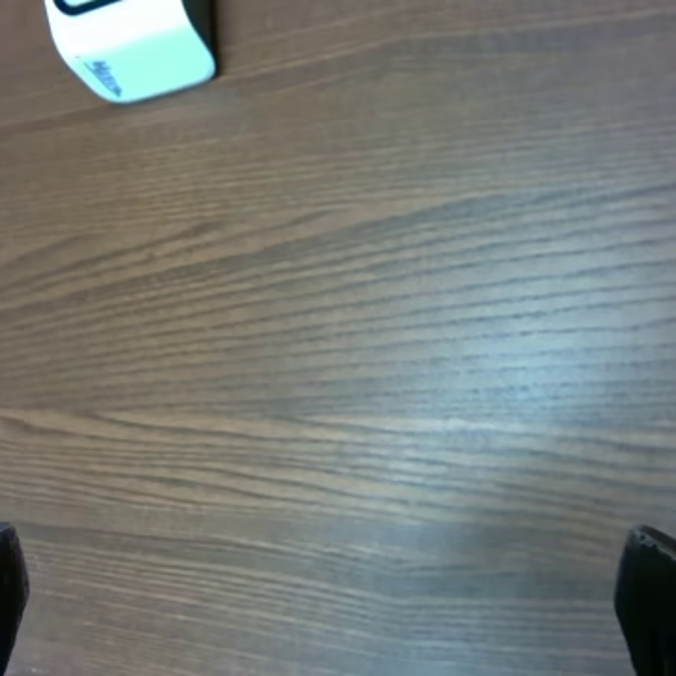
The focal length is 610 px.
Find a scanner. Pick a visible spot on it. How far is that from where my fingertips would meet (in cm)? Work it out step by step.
Where the fingertips would meet: at (318, 559), depth: about 9.5 cm
Scanner: at (132, 42), depth: about 36.0 cm
Forward = object depth - fingertip depth = 36.0 - 9.5 = 26.5 cm
Right of the fingertips: about -11.1 cm
Down from the fingertips: about -20.9 cm
Distance = sqrt(forward^2 + right^2 + down^2) = sqrt(26.5^2 + (-11.1)^2 + (-20.9)^2) = 35.5 cm
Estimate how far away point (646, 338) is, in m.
0.29
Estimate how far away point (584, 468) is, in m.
0.29
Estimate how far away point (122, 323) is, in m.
0.39
